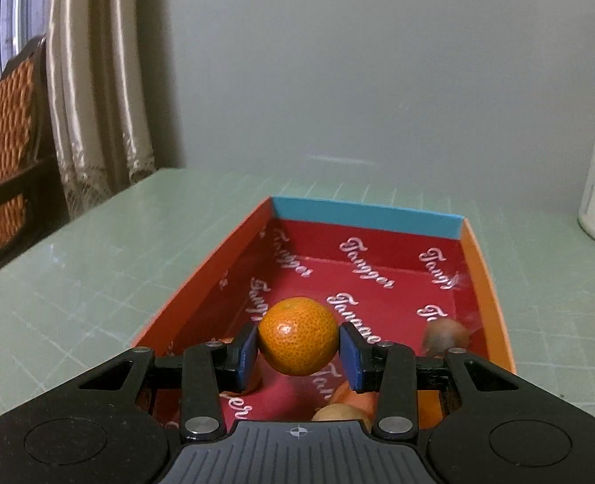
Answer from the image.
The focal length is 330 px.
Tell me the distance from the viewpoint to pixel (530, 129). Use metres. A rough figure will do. 0.37 m.
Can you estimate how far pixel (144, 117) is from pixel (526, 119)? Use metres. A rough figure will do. 0.66 m.
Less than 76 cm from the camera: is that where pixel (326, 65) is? Yes.
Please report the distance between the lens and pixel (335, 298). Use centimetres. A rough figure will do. 25 cm.
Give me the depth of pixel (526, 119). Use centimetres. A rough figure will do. 37 cm.
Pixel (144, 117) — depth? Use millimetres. 567 mm.
